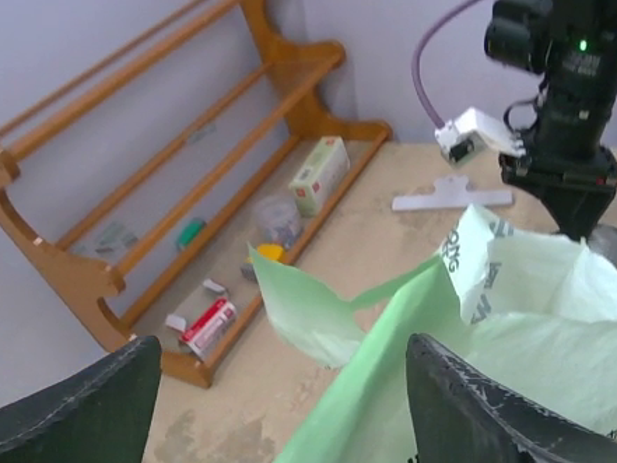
Operator: The surface at (385, 351) is less than 42cm from camera, true? Reply YES or NO.
Robot: YES
Operator: Kindly provide the distance between the surface at (414, 361) and the surface at (385, 351).
Robot: 4.6cm
Operator: How much further away from here is the surface at (312, 98) than the surface at (585, 367)?
Robot: 63.8cm
Operator: Report the depth value at the surface at (567, 406).
Robot: 24.2cm
Operator: Quick one: the surface at (162, 176) or the surface at (370, 393), which is farther out from the camera?
Robot: the surface at (162, 176)
